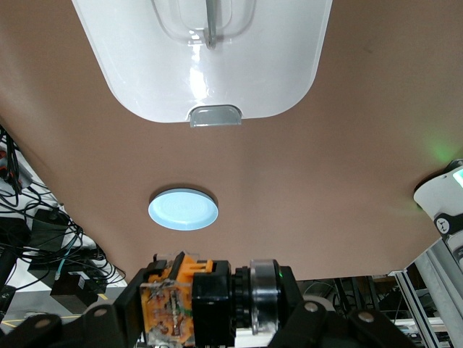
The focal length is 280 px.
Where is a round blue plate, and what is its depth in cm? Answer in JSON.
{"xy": [184, 209], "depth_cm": 76.2}
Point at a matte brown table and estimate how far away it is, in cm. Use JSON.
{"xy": [347, 181], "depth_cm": 71.3}
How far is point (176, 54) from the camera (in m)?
0.29
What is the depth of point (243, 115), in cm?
35.2
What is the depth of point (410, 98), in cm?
53.1
